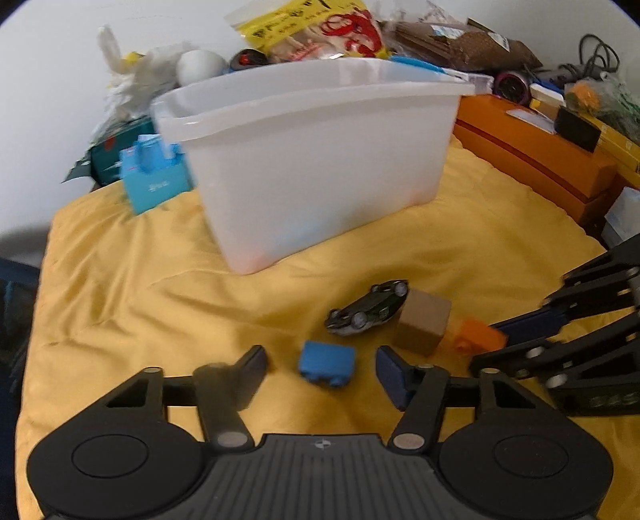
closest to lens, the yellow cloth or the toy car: The toy car
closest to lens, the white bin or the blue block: The blue block
